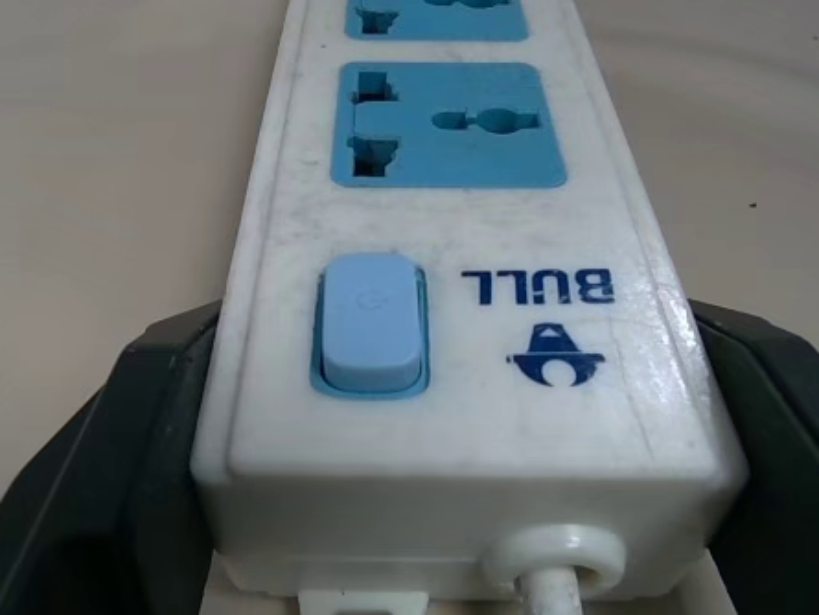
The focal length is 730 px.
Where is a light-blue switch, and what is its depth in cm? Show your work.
Pixel: (369, 321)
Edge pixels: (321, 323), (422, 323)
Apparent size = 422 − 321 = 101 px
Real size ≈ 1.1 cm
Depth = focal length × real size / apparent size = 730 × 1.1 / 101 = 8.0 cm
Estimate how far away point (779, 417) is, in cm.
6.7
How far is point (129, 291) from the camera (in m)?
0.13
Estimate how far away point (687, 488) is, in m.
0.07
